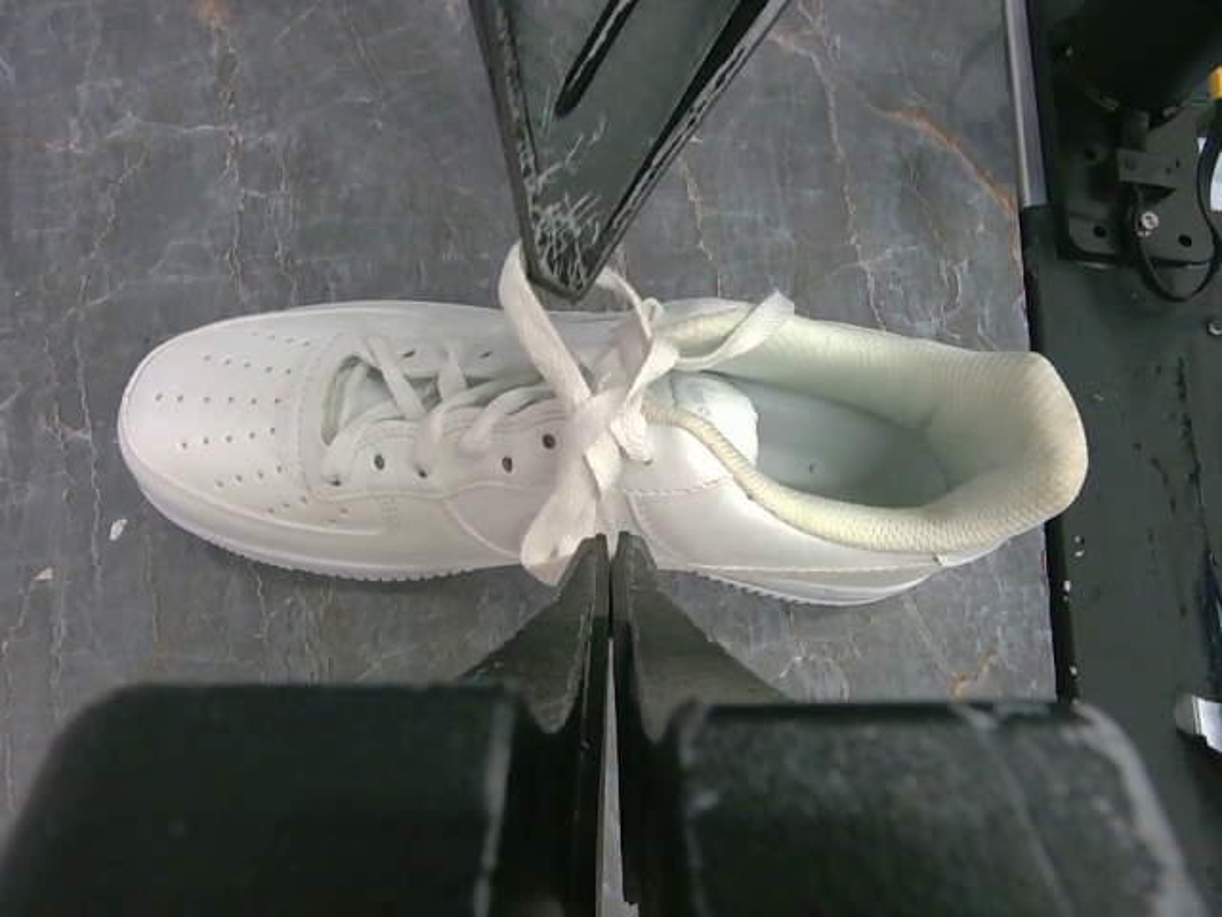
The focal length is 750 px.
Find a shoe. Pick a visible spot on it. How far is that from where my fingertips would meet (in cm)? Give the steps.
Where the fingertips would meet: pixel (613, 555), depth ≈ 14.9 cm
Shoe: pixel (799, 459), depth ≈ 26.0 cm
Forward = object depth - fingertip depth = 26.0 - 14.9 = 11.1 cm
Right of the fingertips ≈ 6.3 cm
Down from the fingertips ≈ -1.9 cm
Straight-line distance = √(forward² + right² + down²) = √(11.1² + 6.3² + (-1.9)²) = 12.9 cm
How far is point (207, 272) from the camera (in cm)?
29.4
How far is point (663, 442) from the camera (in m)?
0.174
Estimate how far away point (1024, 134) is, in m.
0.347
